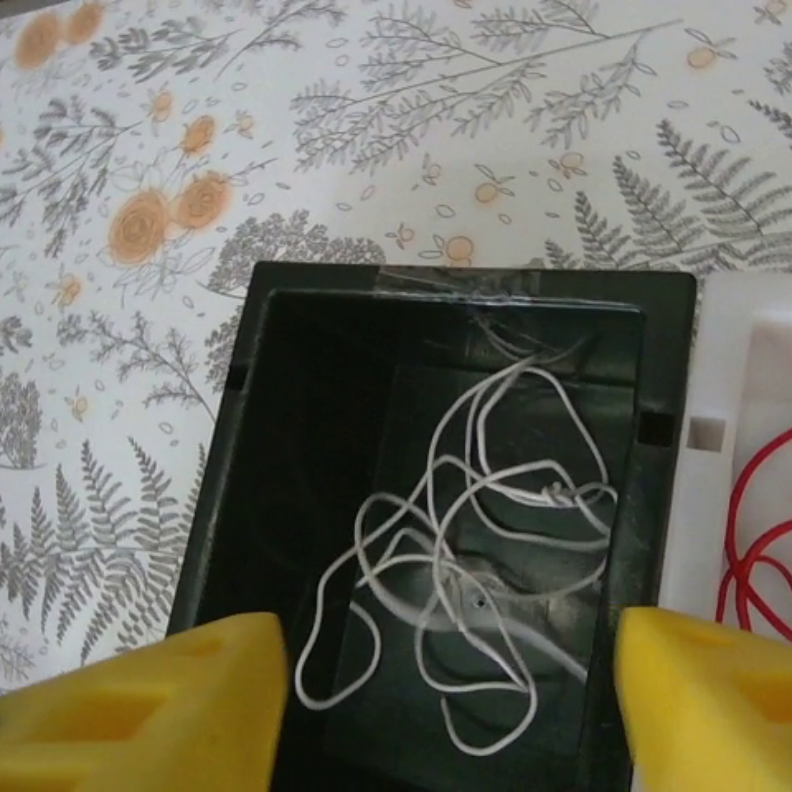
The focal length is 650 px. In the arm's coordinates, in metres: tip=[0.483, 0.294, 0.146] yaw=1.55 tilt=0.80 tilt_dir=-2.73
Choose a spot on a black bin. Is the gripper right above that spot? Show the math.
Black bin: pixel (352, 355)
Going straight down, the gripper lands at: (601, 604)
Error right in the image ≈ -0.068 m
Error up in the image ≈ 0.079 m
Image right, in the arm's axes = (cos(yaw), sin(yaw)) = (cos(1.55), sin(1.55)) = (0.021, 1.000)
Image up, in the arm's axes = (-sin(yaw), cos(yaw)) = (-1.000, 0.021)
Move = error right × image right + error up × image up = -0.068 × (0.021, 1.000) + 0.079 × (-1.000, 0.021) = (-0.080, -0.066) m
Target = tip + move = (0.483, 0.294) + (-0.080, -0.066) = (0.403, 0.228) m
Distance to move = √((-0.080)² + (-0.066)²) = 0.104 m
Lined up (within 0.02 m)? 0.104 ≥ 0.02, so no
